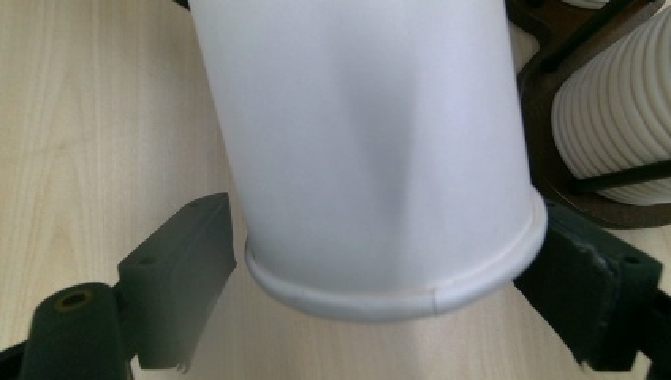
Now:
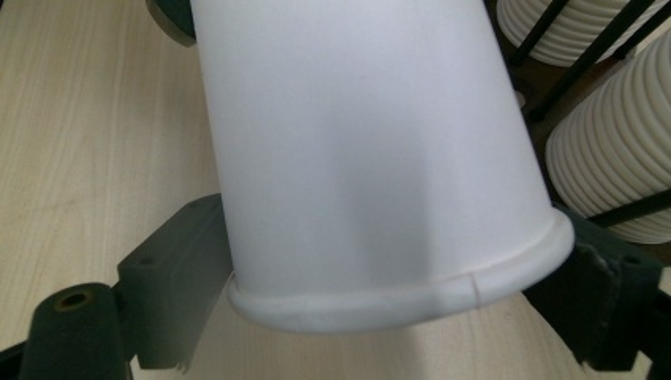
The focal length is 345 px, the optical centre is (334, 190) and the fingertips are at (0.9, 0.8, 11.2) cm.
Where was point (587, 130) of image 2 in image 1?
[600, 88]
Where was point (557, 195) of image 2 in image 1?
[558, 154]
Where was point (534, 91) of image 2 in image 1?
[550, 37]
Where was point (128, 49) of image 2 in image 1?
out of view
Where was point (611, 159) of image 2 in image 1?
[619, 122]
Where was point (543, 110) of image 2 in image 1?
[557, 60]
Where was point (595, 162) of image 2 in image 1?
[602, 123]
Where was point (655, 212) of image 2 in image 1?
[655, 180]
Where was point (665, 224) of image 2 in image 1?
[660, 189]
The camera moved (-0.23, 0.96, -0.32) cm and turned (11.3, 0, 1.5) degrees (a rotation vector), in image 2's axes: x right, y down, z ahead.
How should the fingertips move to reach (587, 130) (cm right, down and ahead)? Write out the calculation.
In image 1: (600, 88)
Lens distortion: small
With the camera's turn undone = (600, 88) rotated by (-11.3, 0, -1.5) degrees = (588, 152)
Parallax in y = 152 - 130 = 22 px
Pixels from centre = 152 - 190 = -38 px
Depth = (focal length * move down - pixels from centre * move ahead) / parallax = (345 * 0.96 - (-38) * (-0.32)) / 22 = (331.2 - 12.16) / 22 = 319.04 / 22 = 14.5 cm
Right of the camera: about 10.8 cm
Down from the camera: about -2.6 cm
From the fingertips = (right, down, depth) - fingertips = (10.8, -2.6, 14.5) - (0.9, 0.8, 11.2) = (9.9, -3.4, 3.3) cm
Would the fingertips close on that exact spot? no
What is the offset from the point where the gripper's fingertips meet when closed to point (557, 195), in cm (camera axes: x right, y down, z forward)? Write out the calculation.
In image 1: (558, 154)
Lens distortion: small
With the camera's turn undone = (558, 154) rotated by (-11.3, 0, -1.5) degrees = (557, 216)
Parallax in y = 216 - 195 = 21 px
Pixels from centre = 216 - 190 = 26 px
Depth = (focal length * move down - pixels from centre * move ahead) / parallax = (345 * 0.96 - 26 * (-0.32)) / 21 = (331.2 - (-8.32)) / 21 = 339.52 / 21 = 16.2 cm
Right of the camera: about 10.7 cm
Down from the camera: about 0.2 cm
From the fingertips = (right, down, depth) - fingertips = (10.7, 0.2, 16.2) - (0.9, 0.8, 11.2) = (9.8, -0.6, 5.0) cm
Would the fingertips close on that exact spot? no
